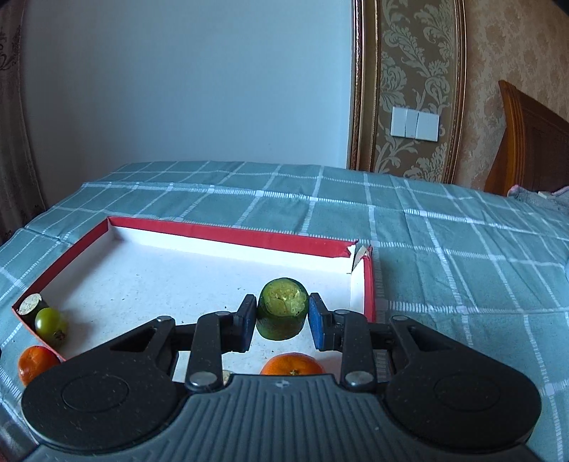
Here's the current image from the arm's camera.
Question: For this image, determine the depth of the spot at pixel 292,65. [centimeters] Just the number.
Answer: 65.3

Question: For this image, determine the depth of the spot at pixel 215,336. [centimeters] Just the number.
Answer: 7.6

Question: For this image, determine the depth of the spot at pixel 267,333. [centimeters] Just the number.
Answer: 13.7

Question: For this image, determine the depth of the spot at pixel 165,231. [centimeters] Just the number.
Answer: 28.9

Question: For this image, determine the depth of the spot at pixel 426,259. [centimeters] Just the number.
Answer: 28.3

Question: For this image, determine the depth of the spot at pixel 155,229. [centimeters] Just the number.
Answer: 29.2

